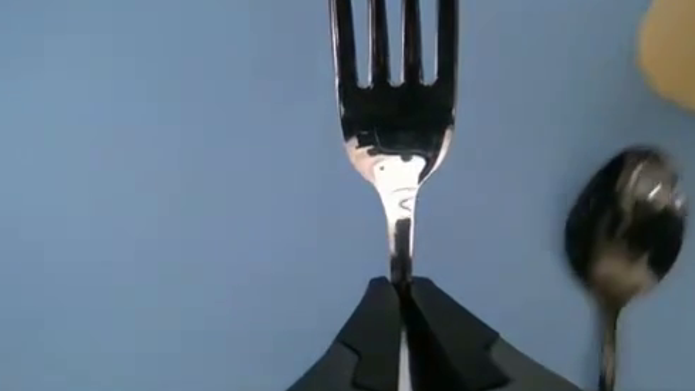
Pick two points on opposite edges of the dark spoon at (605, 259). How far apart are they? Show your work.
Physical span ≈ 3.5 cm
Edge pixels: (565, 240), (656, 283)
Apparent span = sqrt((656 - 565)^2 + (283 - 240)^2) = 101 px
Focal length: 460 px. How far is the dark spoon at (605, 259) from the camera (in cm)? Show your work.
Depth = focal length * physical span / apparent span = 460 * 3.5 / 101 = 15.9 cm
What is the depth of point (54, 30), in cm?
21.9
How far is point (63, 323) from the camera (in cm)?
19.3
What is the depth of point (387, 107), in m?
0.104
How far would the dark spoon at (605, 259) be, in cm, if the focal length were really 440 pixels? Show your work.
Depth = focal length * physical span / apparent span = 440 * 3.5 / 101 = 15.2 cm
